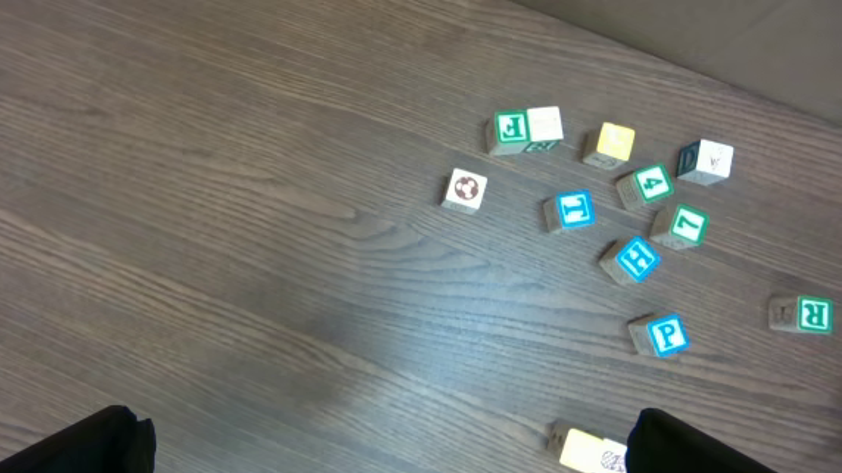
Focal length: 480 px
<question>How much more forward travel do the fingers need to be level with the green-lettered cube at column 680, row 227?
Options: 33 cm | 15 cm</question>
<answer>33 cm</answer>
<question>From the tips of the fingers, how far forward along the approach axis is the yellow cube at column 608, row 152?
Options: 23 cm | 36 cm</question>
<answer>36 cm</answer>
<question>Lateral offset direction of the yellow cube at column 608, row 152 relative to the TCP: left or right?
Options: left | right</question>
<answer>right</answer>
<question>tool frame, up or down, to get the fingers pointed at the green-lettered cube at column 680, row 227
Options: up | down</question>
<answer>down</answer>
